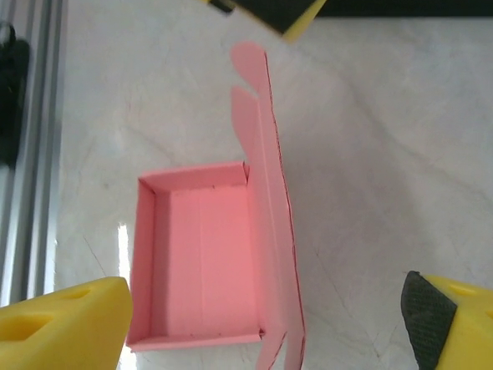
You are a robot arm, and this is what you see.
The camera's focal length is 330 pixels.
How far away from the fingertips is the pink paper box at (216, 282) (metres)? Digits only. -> 0.23
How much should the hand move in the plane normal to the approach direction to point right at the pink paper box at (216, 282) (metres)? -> left by 0.05, down by 0.16
